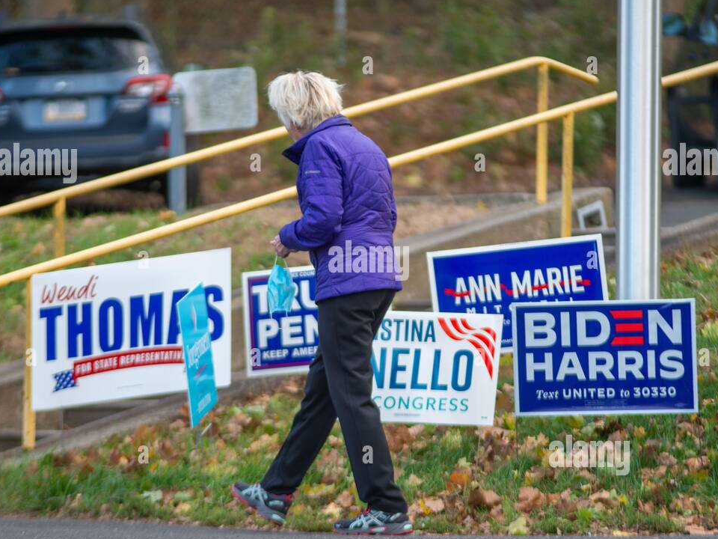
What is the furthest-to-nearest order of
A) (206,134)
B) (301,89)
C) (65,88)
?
1. (206,134)
2. (65,88)
3. (301,89)

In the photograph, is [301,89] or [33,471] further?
[33,471]

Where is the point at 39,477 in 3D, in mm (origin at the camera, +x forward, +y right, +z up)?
(14692, -1625, -1055)

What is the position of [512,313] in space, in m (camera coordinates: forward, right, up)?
(14.60, 0.78, -0.22)

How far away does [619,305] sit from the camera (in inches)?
575

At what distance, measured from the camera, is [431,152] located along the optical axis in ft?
60.7

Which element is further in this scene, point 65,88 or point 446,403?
point 65,88

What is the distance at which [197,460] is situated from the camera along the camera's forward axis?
15.3 m

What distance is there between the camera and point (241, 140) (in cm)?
1914

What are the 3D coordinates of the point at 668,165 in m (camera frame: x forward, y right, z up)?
(28.13, 3.01, 1.01)

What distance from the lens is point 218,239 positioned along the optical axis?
2090cm

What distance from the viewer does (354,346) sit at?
1252 cm

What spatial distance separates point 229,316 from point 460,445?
6.38ft

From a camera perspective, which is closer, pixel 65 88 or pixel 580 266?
pixel 580 266

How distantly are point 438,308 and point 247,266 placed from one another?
338cm

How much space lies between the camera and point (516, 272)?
651 inches

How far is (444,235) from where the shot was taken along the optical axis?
65.5ft

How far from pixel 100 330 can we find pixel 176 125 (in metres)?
8.08

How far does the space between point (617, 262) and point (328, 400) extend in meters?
3.11

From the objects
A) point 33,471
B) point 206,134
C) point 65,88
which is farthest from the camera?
point 206,134

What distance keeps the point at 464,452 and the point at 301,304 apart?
217 cm

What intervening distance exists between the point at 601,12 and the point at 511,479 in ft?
83.6

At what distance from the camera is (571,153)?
19175mm
